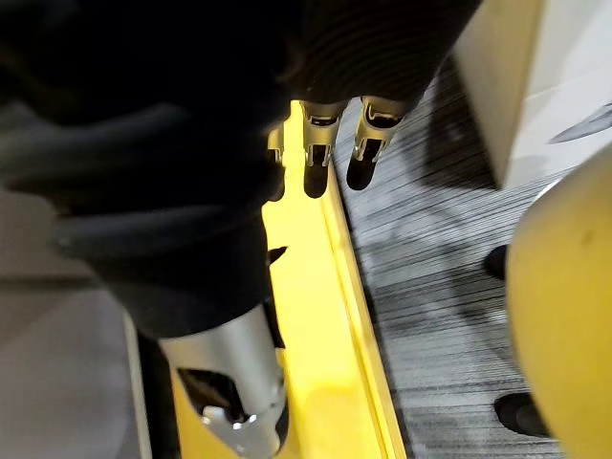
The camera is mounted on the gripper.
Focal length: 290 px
From the viewpoint of this photo, the spot at (560, 258) is 14.4 cm away.
As for the spot at (571, 339) and the spot at (473, 136), the farther away is the spot at (473, 136).
The segment joining the spot at (473, 136) and the spot at (26, 131) has a length of 59.8 cm.
From the spot at (560, 258) to the spot at (426, 276) it is 41.0 cm.
From the look of it, the spot at (426, 276) is 53.5 cm from the camera.
The depth of the spot at (467, 208) is 50.7 cm.
Of the spot at (495, 268) and the spot at (26, 131), nearest the camera position is the spot at (26, 131).
The direct distance between the spot at (467, 208) and the spot at (495, 268) works out to 11.1 cm.
